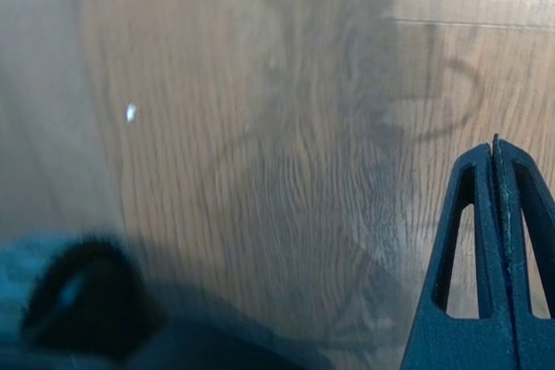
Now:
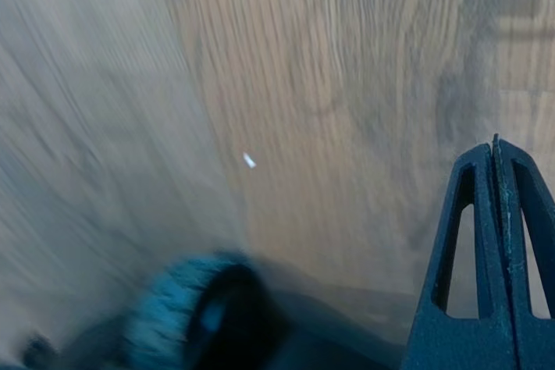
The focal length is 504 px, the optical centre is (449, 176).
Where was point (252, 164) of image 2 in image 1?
[132, 116]
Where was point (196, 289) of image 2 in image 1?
[49, 257]
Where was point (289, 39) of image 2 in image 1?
out of view
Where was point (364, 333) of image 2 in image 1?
[255, 327]
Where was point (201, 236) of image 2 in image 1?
[61, 213]
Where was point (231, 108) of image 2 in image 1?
[112, 46]
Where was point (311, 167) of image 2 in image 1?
[200, 116]
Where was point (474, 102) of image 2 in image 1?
[373, 35]
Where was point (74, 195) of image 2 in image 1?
out of view
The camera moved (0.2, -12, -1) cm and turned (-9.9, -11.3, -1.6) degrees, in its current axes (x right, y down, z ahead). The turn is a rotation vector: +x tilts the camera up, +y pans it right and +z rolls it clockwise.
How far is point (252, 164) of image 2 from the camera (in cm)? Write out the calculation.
In image 1: (132, 116)
Lens distortion: small
With the camera's turn undone = (132, 116) rotated by (9.9, 11.3, 1.6) degrees = (251, 28)
Shift in y = 28 - 164 = -136 px
Pixels from centre = 28 - 176 = -148 px
Depth = (focal length × move down - pixels from centre × move ahead) / shift = (504 × (-12) - (-148) × (-1)) / (-136) = (-6048 - 148) / (-136) = -6196 / (-136) = 45.6 cm
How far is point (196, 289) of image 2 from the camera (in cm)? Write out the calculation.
In image 1: (49, 257)
Lens distortion: too large to triangulate
Depth by eye ≈ 45.4 cm
